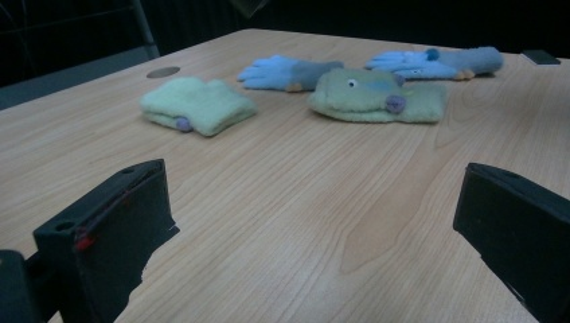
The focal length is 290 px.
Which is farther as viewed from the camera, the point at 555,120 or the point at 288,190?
the point at 555,120

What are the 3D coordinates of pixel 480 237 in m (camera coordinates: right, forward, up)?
(0.053, 0.078, -0.020)

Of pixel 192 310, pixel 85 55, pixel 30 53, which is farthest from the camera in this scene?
pixel 85 55

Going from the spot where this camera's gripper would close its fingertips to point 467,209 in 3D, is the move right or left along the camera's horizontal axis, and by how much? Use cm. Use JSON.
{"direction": "right", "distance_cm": 4.2}

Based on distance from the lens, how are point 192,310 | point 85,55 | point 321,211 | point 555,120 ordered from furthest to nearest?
1. point 85,55
2. point 555,120
3. point 321,211
4. point 192,310

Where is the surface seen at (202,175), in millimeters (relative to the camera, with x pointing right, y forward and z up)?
(-62, 219, -10)

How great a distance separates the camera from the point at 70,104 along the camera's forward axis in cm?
37.0

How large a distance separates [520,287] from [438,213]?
0.106 m

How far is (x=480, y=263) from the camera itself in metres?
0.140

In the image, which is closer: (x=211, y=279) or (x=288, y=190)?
(x=211, y=279)

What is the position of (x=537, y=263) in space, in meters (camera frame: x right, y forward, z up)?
(0.055, 0.063, -0.022)

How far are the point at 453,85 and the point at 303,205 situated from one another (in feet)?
0.733

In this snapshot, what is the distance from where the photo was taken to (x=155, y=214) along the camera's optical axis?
0.279 feet

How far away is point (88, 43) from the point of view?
0.805 meters

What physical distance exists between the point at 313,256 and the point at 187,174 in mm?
120

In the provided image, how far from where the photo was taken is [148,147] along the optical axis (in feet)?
0.858

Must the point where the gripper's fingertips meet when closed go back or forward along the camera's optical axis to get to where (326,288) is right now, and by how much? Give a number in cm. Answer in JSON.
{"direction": "forward", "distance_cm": 2.4}

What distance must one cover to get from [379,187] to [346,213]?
32mm

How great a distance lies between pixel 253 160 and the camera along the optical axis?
8.93 inches

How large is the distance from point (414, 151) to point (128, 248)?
0.655ft

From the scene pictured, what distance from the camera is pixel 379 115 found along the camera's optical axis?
251 mm

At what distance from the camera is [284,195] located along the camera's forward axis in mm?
192

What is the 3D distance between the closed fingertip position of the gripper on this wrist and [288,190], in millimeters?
84

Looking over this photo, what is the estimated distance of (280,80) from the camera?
33.3 cm

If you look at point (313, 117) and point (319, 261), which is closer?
point (319, 261)

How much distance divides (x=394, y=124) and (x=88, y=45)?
35.40 inches

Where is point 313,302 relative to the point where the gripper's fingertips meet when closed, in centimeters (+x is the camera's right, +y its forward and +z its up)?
(0.4, 2.0, -5.7)
